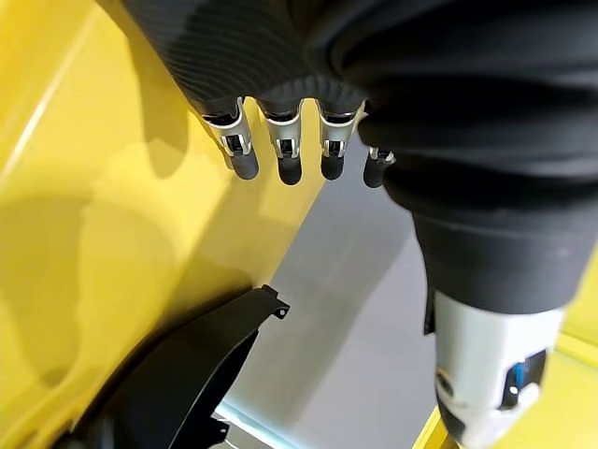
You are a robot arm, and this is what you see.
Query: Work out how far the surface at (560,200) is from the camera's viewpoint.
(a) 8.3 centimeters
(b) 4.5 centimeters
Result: (b) 4.5 centimeters
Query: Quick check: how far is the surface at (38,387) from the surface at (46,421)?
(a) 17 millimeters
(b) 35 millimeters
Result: (b) 35 millimeters
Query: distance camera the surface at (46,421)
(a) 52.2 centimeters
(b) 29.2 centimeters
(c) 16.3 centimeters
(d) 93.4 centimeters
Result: (c) 16.3 centimeters
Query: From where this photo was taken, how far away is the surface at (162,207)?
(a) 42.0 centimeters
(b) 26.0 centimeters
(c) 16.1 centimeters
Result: (c) 16.1 centimeters
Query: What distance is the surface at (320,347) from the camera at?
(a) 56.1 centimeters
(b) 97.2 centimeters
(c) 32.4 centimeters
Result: (a) 56.1 centimeters
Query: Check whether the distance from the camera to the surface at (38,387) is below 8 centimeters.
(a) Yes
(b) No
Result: (b) No
